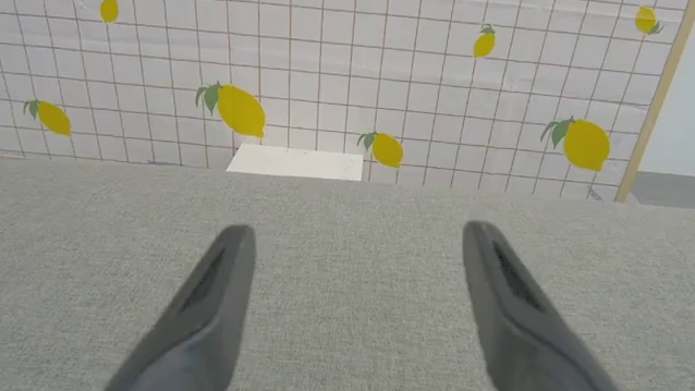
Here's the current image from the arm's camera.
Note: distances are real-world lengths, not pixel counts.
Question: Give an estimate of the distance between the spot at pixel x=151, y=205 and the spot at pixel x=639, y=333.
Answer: About 30.6 cm.

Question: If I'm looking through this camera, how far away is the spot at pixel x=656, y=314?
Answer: About 29.0 cm.

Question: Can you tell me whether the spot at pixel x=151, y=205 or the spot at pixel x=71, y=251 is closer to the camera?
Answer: The spot at pixel x=71, y=251.

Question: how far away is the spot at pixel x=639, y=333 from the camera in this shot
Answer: About 27.7 cm.

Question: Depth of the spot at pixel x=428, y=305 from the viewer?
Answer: About 28.3 cm.

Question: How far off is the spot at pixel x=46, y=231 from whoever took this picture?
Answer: About 32.6 cm.

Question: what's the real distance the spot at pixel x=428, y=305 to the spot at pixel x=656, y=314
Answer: About 12.7 cm.

